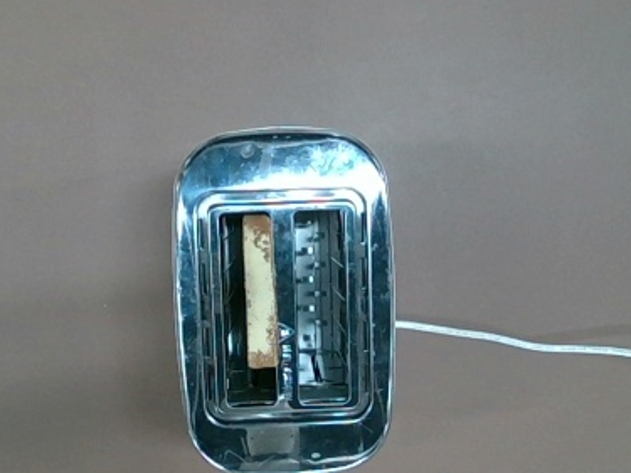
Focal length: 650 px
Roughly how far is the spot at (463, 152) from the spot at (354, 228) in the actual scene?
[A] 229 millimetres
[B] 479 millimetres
A
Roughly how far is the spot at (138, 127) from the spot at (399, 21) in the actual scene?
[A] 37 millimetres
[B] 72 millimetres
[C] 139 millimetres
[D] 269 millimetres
D
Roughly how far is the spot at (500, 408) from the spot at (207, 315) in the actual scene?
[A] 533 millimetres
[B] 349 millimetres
B
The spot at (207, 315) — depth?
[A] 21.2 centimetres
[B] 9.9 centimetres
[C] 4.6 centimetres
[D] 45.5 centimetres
D
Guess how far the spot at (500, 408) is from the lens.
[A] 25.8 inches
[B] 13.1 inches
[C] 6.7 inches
A
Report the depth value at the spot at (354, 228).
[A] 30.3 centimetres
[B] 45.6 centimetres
B
